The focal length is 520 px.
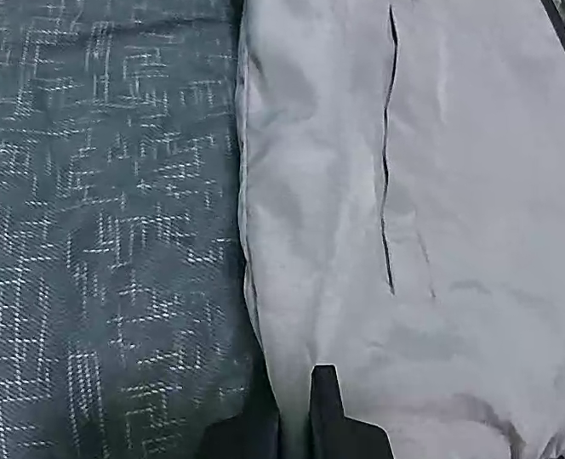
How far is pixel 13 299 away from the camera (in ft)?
0.496

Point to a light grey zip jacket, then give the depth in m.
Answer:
(459, 168), 0.224 m

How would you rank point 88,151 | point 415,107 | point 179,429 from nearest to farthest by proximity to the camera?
point 179,429 < point 88,151 < point 415,107

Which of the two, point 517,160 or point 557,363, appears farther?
point 517,160

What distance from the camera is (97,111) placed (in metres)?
0.193

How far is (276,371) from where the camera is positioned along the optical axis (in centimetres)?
15.2

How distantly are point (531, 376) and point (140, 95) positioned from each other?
192mm

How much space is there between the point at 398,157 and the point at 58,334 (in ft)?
0.488

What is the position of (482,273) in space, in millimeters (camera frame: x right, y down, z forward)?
(82, 18, 204)

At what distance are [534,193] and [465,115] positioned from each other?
51 mm

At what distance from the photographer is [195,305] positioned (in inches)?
6.64

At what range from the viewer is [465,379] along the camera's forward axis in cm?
17.3

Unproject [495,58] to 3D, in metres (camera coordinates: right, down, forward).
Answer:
(0.117, -0.095, 0.261)

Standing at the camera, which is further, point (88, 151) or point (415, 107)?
point (415, 107)

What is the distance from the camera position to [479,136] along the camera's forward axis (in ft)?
0.774

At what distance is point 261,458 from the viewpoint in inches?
3.58

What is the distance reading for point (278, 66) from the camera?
0.190 m

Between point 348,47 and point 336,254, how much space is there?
99 millimetres
